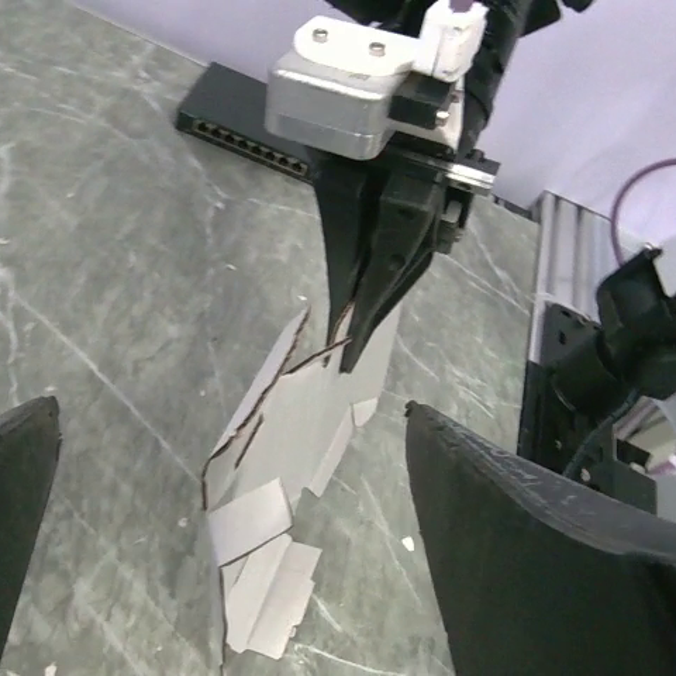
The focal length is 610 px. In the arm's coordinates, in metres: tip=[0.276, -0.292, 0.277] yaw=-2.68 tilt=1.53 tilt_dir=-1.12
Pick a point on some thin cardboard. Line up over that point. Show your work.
Thin cardboard: at (307, 404)
Where the gripper would land: (141, 633)
Offset right in the picture ≈ 0.065 m
Offset up in the picture ≈ 0.087 m
Picture right, in the arm's axes = (cos(yaw), sin(yaw)) = (cos(-2.68), sin(-2.68)) = (-0.895, -0.445)
Picture up, in the arm's axes = (-sin(yaw), cos(yaw)) = (0.445, -0.895)
Move = offset right × picture right + offset up × picture up = 0.065 × (-0.895, -0.445) + 0.087 × (0.445, -0.895) = (-0.019, -0.107) m
Goal = tip + move = (0.276, -0.292) + (-0.019, -0.107) = (0.257, -0.399) m
Distance to move = √((-0.019)² + (-0.107)²) = 0.109 m
Lined up to begin with (within 0.02 m)? 0.109 ≥ 0.02, so no
